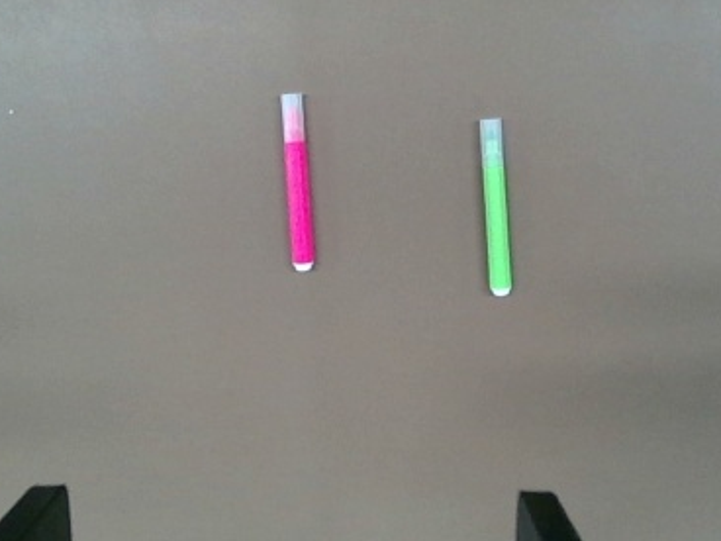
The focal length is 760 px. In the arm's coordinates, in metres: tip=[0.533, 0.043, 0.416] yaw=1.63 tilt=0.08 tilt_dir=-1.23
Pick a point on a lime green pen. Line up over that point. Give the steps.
Lime green pen: pixel (498, 208)
Spot straight below the gripper: (372, 236)
Offset right in the picture: about 0.093 m
Offset up in the picture: about 0.022 m
Picture right, in the arm's axes = (cos(yaw), sin(yaw)) = (cos(1.63), sin(1.63)) = (-0.059, 0.998)
Picture up, in the arm's axes = (-sin(yaw), cos(yaw)) = (-0.998, -0.059)
Move = offset right * picture right + offset up * picture up = 0.093 * (-0.059, 0.998) + 0.022 * (-0.998, -0.059) = (-0.027, 0.092) m
Target = tip + move = (0.533, 0.043) + (-0.027, 0.092) = (0.506, 0.135) m
Distance to move = sqrt((-0.027)^2 + 0.092^2) = 0.096 m
Lined up already (within 0.02 m)? 0.096 >= 0.02, so no
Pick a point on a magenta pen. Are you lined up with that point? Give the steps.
Magenta pen: pixel (296, 183)
Spot straight below the gripper: (372, 236)
Offset right in the picture: about -0.058 m
Offset up in the picture: about 0.041 m
Picture right, in the arm's axes = (cos(yaw), sin(yaw)) = (cos(1.63), sin(1.63)) = (-0.059, 0.998)
Picture up, in the arm's axes = (-sin(yaw), cos(yaw)) = (-0.998, -0.059)
Move = offset right * picture right + offset up * picture up = -0.058 * (-0.059, 0.998) + 0.041 * (-0.998, -0.059) = (-0.037, -0.060) m
Target = tip + move = (0.533, 0.043) + (-0.037, -0.060) = (0.496, -0.017) m
Distance to move = sqrt((-0.037)^2 + (-0.060)^2) = 0.070 m
Lined up (within 0.02 m)? 0.070 >= 0.02, so no
